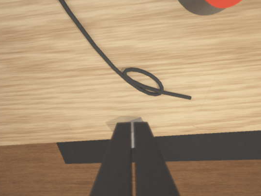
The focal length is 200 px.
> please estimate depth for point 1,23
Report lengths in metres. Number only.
0.248
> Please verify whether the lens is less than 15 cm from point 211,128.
No
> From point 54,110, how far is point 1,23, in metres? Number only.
0.138
